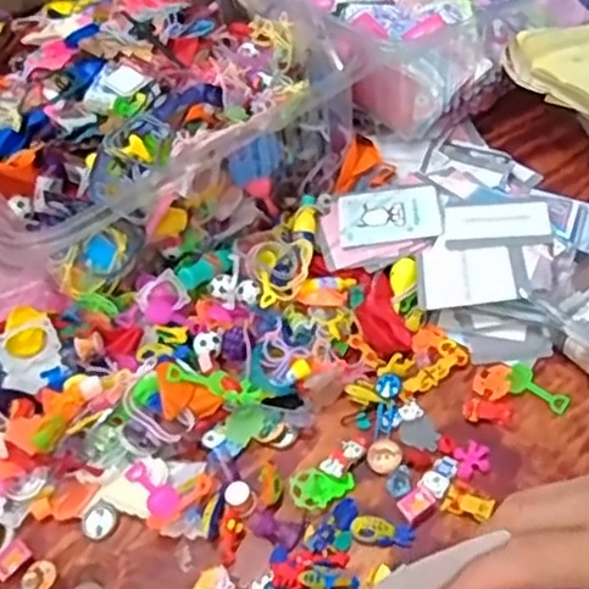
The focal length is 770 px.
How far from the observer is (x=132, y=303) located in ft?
2.078

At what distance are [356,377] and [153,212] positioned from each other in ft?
0.678

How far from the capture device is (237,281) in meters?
0.651

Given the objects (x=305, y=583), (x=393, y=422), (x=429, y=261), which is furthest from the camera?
(x=429, y=261)

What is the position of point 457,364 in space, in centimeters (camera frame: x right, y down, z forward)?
(12.6, 5.3, 58.6)

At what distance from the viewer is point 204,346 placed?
61.8 centimetres

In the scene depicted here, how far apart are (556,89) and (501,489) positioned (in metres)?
0.371

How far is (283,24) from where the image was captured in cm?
70.3

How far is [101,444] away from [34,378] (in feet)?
0.238

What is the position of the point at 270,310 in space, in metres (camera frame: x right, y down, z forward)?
(-0.019, 0.012, 0.640)

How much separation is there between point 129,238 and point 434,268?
246 millimetres

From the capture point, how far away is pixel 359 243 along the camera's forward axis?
2.159ft

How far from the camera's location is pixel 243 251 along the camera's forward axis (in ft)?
2.150

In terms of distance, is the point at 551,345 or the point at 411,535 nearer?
the point at 411,535

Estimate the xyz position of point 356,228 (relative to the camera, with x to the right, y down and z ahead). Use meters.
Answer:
(0.055, -0.058, 0.668)

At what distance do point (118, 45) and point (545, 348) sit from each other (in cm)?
45.9

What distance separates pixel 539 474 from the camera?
52.2cm

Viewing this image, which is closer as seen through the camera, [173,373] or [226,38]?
[173,373]

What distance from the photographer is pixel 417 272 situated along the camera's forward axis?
62.9 cm

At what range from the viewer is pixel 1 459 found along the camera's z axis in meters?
0.562

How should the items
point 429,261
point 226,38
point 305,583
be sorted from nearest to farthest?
1. point 305,583
2. point 429,261
3. point 226,38

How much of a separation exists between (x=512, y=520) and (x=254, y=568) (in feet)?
0.753
